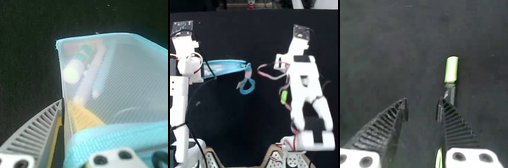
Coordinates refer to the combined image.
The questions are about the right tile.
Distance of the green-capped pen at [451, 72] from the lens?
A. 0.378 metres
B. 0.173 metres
B. 0.173 metres
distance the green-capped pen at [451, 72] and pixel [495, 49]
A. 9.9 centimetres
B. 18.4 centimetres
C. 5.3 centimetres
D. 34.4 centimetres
C. 5.3 centimetres
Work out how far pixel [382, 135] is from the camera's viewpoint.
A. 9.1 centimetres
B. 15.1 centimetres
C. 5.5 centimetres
A. 9.1 centimetres
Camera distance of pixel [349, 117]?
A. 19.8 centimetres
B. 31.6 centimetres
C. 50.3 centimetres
A. 19.8 centimetres
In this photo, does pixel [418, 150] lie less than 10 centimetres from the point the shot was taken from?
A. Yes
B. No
B. No
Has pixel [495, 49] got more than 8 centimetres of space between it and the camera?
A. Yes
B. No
A. Yes
